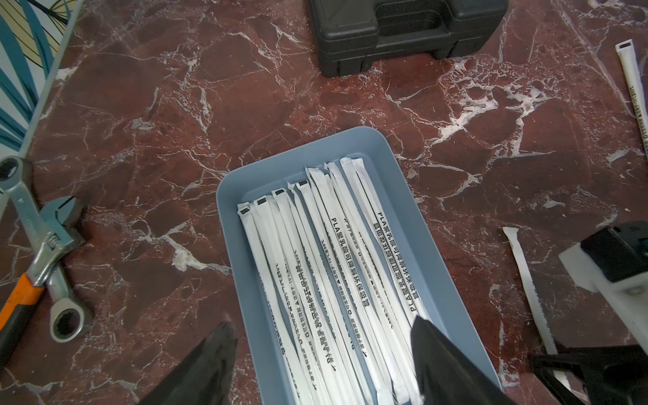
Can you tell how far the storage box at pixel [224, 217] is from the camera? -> approx. 22.7 centimetres
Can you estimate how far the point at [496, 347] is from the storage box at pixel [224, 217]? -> approx. 29.7 centimetres
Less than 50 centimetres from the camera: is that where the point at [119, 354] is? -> yes
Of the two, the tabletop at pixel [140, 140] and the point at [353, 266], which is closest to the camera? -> the point at [353, 266]
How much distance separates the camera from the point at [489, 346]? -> approx. 22.6 centimetres
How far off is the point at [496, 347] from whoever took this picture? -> approx. 22.6 centimetres
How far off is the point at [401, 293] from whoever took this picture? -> approx. 23.4 centimetres
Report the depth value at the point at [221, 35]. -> approx. 34.2 centimetres
